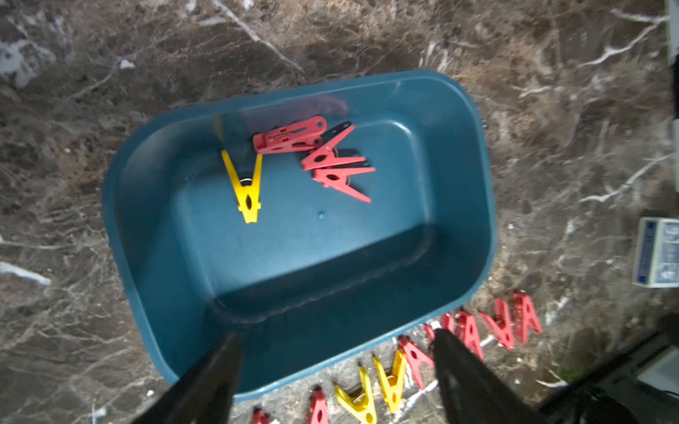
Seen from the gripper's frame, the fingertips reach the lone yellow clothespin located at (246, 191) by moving 6.8 centimeters to the left, 1.4 centimeters up and 10.9 centimeters forward.
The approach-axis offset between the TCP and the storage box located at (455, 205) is 12.7 centimeters.
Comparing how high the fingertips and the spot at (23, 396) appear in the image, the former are higher.
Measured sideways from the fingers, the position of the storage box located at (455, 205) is 10.8 centimeters to the right.
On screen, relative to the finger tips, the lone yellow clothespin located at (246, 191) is higher.
